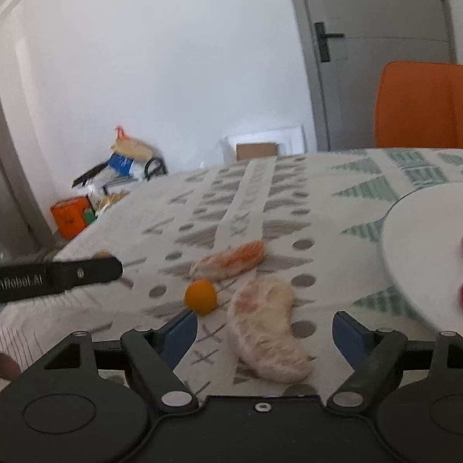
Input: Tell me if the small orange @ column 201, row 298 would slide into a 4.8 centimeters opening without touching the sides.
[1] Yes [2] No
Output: [1]
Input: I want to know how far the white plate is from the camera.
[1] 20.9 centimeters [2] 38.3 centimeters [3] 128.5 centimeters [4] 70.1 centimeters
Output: [1]
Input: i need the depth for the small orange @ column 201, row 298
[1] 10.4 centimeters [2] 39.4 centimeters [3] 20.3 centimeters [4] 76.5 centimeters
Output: [3]
